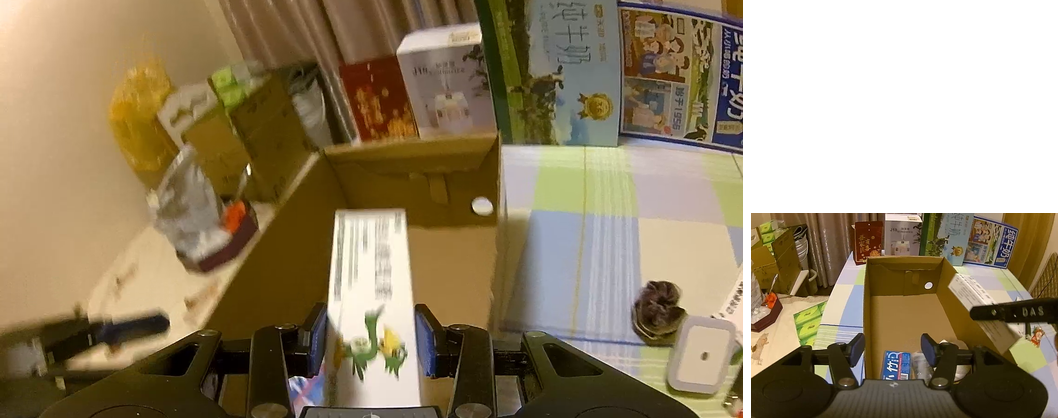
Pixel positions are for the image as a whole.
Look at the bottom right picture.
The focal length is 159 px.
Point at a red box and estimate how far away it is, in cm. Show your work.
Location: (868, 241)
Edge pixels: (854, 243), (882, 242)
Apparent span = √((882 − 854)² + (243 − 242)²) = 28 px
True span ≈ 10.5 cm
Depth = focal length × true span / apparent span = 159 × 10.5 / 28 = 59.6 cm
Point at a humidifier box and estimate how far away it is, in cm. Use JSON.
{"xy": [903, 235], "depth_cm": 54.5}
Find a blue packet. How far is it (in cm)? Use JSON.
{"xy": [897, 364], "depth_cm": 27.3}
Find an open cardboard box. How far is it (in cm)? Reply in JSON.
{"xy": [904, 312], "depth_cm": 42.5}
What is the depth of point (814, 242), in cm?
136.7
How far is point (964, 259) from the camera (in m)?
0.662
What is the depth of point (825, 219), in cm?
127.4
